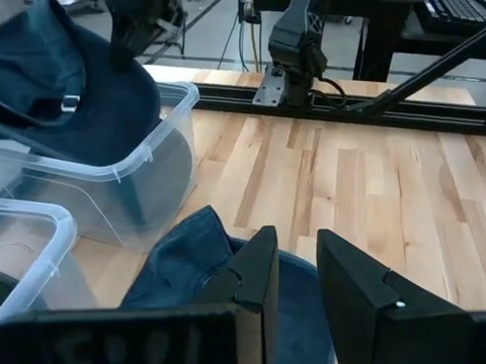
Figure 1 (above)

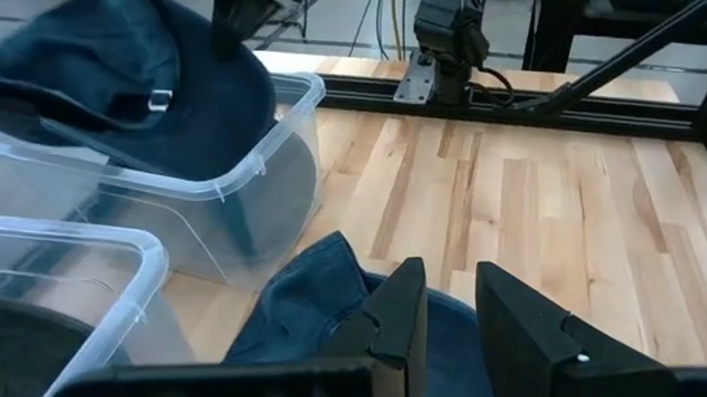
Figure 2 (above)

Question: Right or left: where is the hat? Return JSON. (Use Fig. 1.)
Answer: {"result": "left"}

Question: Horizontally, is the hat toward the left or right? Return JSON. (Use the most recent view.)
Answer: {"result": "left"}

